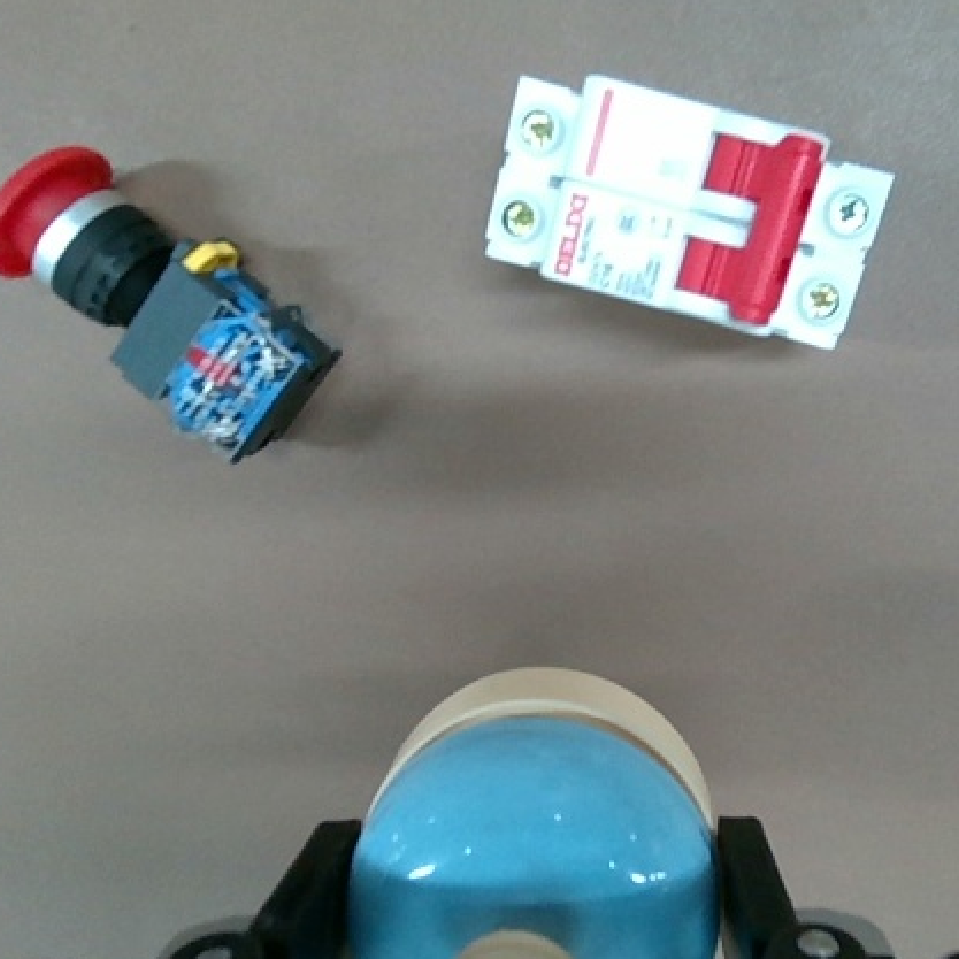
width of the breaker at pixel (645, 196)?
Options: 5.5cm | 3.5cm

3.5cm

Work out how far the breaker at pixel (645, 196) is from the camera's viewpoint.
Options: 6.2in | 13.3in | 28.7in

6.2in

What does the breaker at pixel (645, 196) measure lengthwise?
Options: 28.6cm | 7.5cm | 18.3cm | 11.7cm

7.5cm

